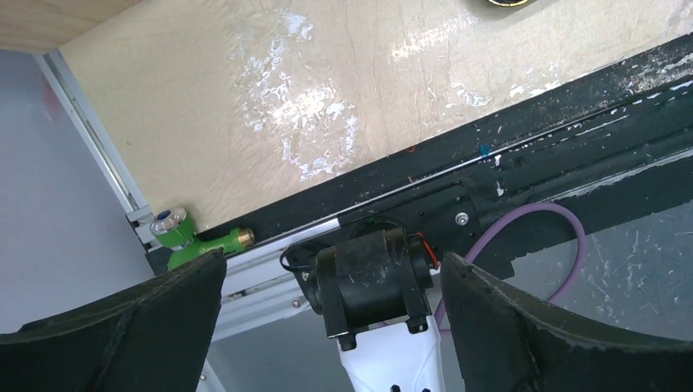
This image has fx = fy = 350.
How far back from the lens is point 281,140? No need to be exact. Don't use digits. three hundred fifty-eight millimetres
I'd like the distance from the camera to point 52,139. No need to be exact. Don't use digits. three hundred eighty-six millimetres
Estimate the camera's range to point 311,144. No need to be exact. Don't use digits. three hundred fifty-six millimetres
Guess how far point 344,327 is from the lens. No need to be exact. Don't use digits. two hundred twenty-seven millimetres
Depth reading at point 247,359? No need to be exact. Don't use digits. four hundred thirty-three millimetres
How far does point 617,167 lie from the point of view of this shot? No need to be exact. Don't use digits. three hundred thirty-two millimetres
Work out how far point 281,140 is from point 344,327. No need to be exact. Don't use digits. two hundred four millimetres
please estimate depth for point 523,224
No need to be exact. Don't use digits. three hundred fifty-two millimetres
